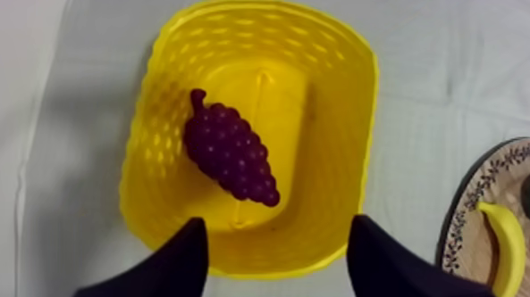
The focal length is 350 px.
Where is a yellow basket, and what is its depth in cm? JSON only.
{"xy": [362, 103], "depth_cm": 28.7}
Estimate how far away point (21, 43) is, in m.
0.33
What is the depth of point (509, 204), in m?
0.38
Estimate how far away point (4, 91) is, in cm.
32.1
